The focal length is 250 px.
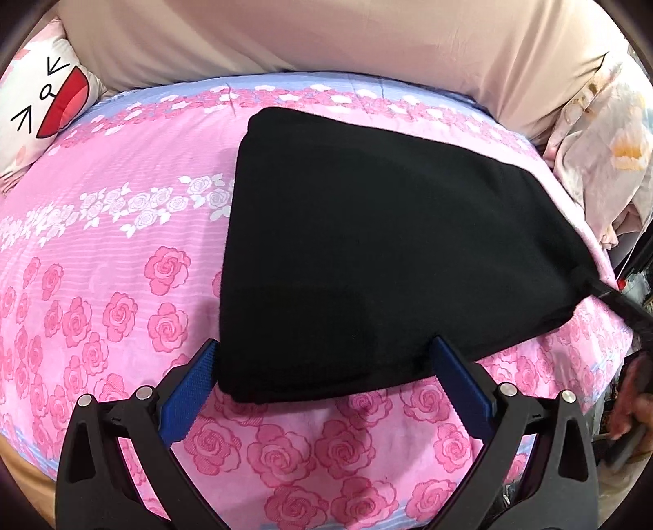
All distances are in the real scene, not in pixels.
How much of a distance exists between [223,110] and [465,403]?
0.420m

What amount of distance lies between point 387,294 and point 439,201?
8.7 cm

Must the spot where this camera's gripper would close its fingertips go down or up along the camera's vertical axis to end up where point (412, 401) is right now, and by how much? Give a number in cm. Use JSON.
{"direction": "down", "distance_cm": 4.4}

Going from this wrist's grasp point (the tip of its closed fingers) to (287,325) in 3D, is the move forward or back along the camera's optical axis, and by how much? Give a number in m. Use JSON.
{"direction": "back", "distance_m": 0.020}

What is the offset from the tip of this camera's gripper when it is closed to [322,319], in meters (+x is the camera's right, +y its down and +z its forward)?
(-0.001, -0.010, -0.017)

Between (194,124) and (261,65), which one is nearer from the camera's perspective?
(194,124)

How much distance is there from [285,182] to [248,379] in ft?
0.382

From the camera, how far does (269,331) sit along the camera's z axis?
4.28 inches

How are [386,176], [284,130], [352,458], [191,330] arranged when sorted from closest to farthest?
[352,458] < [191,330] < [386,176] < [284,130]

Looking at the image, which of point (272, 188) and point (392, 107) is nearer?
point (272, 188)

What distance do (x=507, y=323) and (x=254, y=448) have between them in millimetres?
172

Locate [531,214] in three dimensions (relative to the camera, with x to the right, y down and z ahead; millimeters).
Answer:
(199, -49, 178)

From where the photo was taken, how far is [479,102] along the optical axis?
471 mm

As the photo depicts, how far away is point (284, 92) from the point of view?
1.195 feet

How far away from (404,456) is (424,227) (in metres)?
0.137

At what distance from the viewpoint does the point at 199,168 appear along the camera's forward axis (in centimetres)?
21.7

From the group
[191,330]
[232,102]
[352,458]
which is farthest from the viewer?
[232,102]

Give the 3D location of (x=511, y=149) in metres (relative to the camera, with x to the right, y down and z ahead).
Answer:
(0.429, -0.265, 0.413)

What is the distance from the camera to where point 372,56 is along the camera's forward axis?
36.6 cm

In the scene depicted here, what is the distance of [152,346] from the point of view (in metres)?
0.123

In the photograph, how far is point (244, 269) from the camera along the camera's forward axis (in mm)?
122

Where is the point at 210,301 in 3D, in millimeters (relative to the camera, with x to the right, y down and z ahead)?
(-72, 23, 146)

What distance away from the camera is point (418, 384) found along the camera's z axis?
0.131 metres

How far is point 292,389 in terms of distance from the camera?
0.107 m

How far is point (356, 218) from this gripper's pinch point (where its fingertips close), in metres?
0.065
